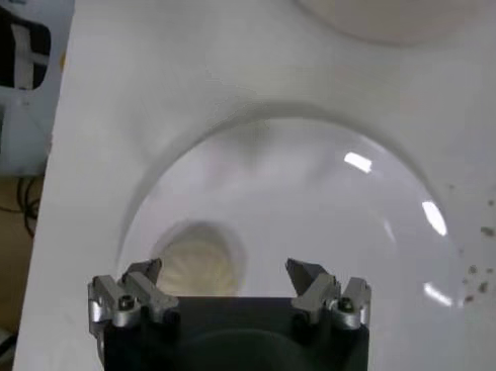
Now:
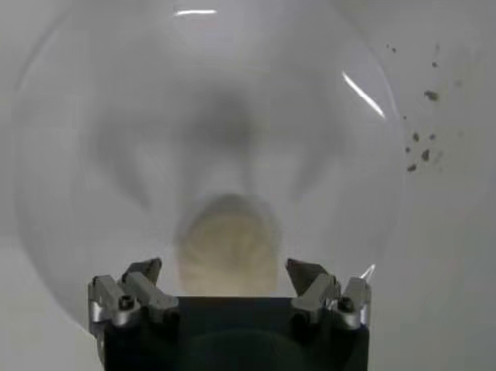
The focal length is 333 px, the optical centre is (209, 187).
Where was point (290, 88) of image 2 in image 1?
[356, 220]
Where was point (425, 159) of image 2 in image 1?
[483, 291]
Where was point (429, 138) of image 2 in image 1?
[487, 272]
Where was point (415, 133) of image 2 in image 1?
[472, 267]
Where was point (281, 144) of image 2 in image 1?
[346, 267]
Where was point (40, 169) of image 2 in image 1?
hidden
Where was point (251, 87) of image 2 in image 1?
[322, 217]
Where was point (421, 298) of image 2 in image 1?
out of view
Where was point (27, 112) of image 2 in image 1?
[138, 230]
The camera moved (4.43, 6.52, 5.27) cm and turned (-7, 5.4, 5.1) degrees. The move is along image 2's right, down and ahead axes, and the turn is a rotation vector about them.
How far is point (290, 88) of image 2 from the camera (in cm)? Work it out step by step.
In image 1: (356, 220)
Lens distortion: small
Corrected for the turn = (356, 220) rotated by (7, -5.4, -5.1) degrees = (320, 167)
Shift in y = 167 - 88 = 79 px
Pixels from centre = 167 - 187 = -20 px
Depth = (focal length · move down - pixels from centre · move ahead) / shift = (333 · 6.52 - (-20) · 5.27) / 79 = (2171.16 - (-105.4)) / 79 = 2276.56 / 79 = 28.8 cm
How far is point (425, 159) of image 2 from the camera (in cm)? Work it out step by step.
In image 1: (483, 291)
Lens distortion: small
Corrected for the turn = (483, 291) rotated by (7, -5.4, -5.1) degrees = (434, 221)
Shift in y = 221 - 159 = 62 px
Pixels from centre = 221 - 187 = 34 px
Depth = (focal length · move down - pixels from centre · move ahead) / shift = (333 · 6.52 - 34 · 5.27) / 62 = (2171.16 - 179.18) / 62 = 1991.98 / 62 = 32.1 cm
